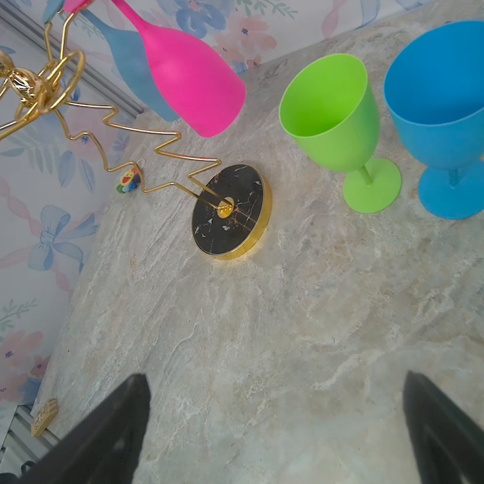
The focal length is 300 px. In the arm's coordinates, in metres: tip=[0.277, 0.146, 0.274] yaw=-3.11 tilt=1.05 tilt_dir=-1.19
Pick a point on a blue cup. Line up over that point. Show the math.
Blue cup: pixel (451, 73)
Going straight down, the gripper lands at: (408, 386)
Gap right in the picture ≈ 0.099 m
Gap up in the picture ≈ 0.212 m
Picture right, in the arm's axes = (cos(yaw), sin(yaw)) = (cos(-3.11), sin(-3.11)) = (-1.000, -0.032)
Picture up, in the arm's axes = (-sin(yaw), cos(yaw)) = (0.032, -1.000)
Move = gap right × picture right + gap up × picture up = 0.099 × (-1.000, -0.032) + 0.212 × (0.032, -1.000) = (-0.092, -0.215) m
New position = tip + move = (0.277, 0.146) + (-0.092, -0.215) = (0.185, -0.069) m
Distance to move = √((-0.092)² + (-0.215)²) = 0.234 m
Lined up before moving (within 0.02 m)? 0.234 ≥ 0.02, so no
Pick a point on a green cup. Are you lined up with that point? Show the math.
Green cup: pixel (330, 111)
Going straight down, the gripper lands at: (408, 386)
Gap right in the picture ≈ -0.009 m
Gap up in the picture ≈ 0.240 m
Picture right, in the arm's axes = (cos(yaw), sin(yaw)) = (cos(-3.11), sin(-3.11)) = (-1.000, -0.032)
Picture up, in the arm's axes = (-sin(yaw), cos(yaw)) = (0.032, -1.000)
Move = gap right × picture right + gap up × picture up = -0.009 × (-1.000, -0.032) + 0.240 × (0.032, -1.000) = (0.017, -0.240) m
New position = tip + move = (0.277, 0.146) + (0.017, -0.240) = (0.294, -0.094) m
Distance to move = √(0.017² + (-0.240)²) = 0.241 m
Lined up (within 0.02 m)? 0.241 ≥ 0.02, so no
